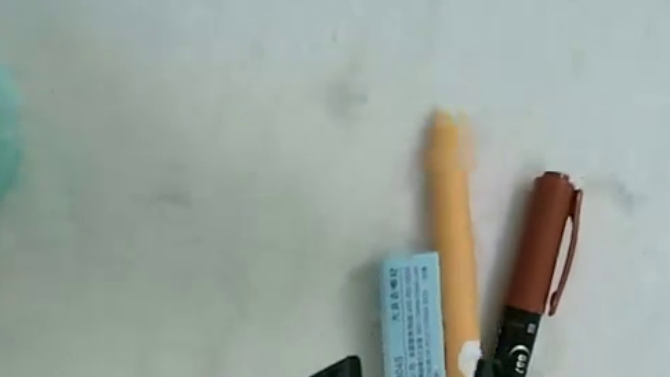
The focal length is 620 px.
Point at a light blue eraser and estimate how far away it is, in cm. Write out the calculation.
Position in the image: (410, 278)
Endpoints: (385, 366), (444, 363)
Size in pixels = √((444 − 385)² + (366 − 363)²) = 59 px
Real size ≈ 1.7 cm
Distance from the camera = focal length × real size / size in pixels = 620 × 1.7 / 59 = 17.9 cm
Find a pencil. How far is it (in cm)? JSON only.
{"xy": [448, 160], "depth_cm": 19.1}
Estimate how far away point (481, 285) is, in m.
0.195
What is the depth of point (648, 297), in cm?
20.1
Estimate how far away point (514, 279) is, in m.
0.192
